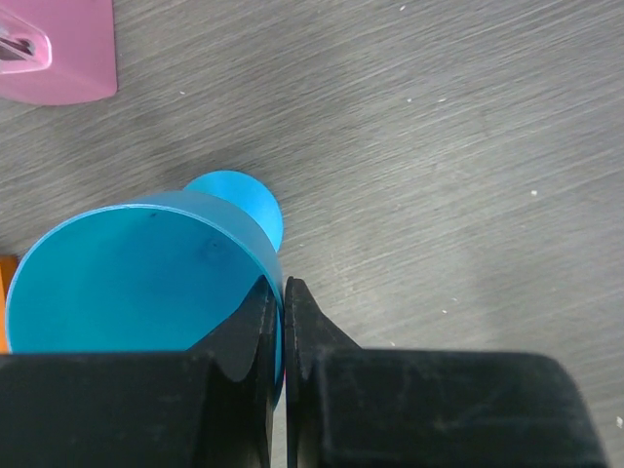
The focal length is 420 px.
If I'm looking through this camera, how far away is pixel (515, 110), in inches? 11.3
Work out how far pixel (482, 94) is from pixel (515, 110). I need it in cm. 2.5
